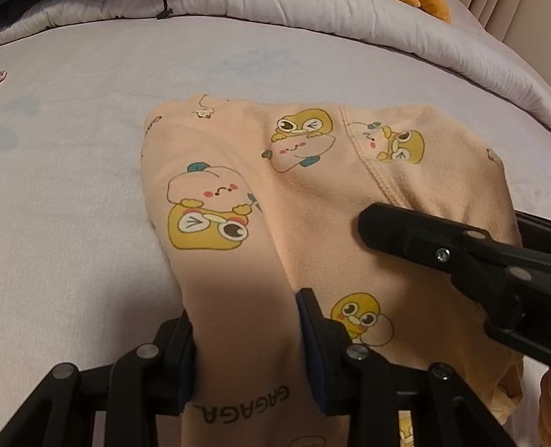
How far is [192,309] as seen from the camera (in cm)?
9.0

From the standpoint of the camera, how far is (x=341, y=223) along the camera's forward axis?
12.4cm

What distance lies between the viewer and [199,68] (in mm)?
247

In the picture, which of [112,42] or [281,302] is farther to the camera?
[112,42]

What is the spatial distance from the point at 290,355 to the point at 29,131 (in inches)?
10.12

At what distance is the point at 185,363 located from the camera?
74 mm

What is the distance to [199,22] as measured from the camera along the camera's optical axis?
0.32m

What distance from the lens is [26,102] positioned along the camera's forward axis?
7.46 inches

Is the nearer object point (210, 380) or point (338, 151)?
point (210, 380)

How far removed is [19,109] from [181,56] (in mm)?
179

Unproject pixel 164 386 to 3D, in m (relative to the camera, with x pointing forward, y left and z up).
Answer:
(0.067, 0.030, -0.045)

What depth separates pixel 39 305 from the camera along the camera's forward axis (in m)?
0.11

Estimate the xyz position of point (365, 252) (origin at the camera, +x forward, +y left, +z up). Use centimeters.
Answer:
(12.1, -3.9, -1.3)

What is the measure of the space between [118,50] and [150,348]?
12.93 inches

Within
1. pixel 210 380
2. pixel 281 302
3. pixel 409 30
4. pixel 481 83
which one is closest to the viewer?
pixel 210 380

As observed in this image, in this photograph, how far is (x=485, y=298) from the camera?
2.41 inches

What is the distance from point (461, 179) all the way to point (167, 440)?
0.538 feet
